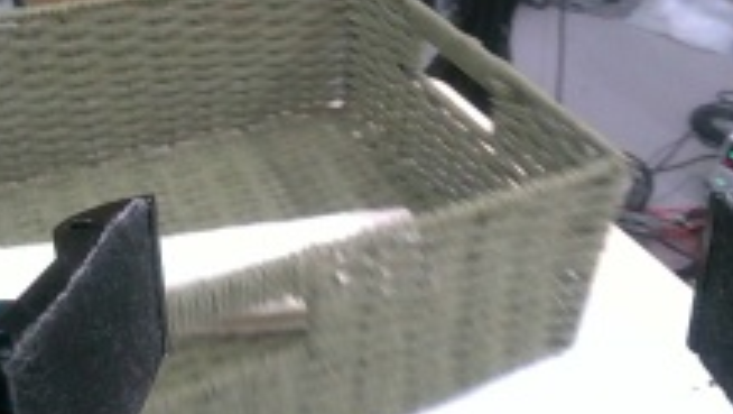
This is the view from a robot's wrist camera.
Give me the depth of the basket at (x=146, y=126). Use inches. 19.2
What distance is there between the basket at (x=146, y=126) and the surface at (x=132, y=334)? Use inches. 16.5
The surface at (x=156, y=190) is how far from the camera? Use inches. 18.5
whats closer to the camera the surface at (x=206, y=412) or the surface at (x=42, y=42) surface at (x=206, y=412)
